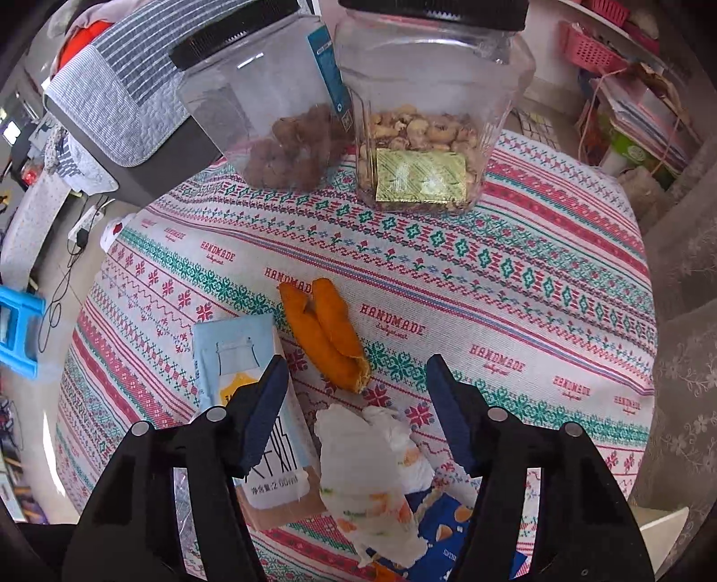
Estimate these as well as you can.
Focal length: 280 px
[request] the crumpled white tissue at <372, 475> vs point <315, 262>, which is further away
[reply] Point <315, 262>.
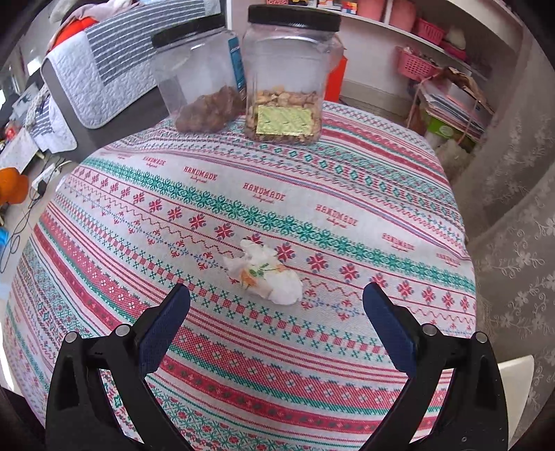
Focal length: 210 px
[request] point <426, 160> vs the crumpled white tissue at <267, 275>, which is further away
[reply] Point <426, 160>.
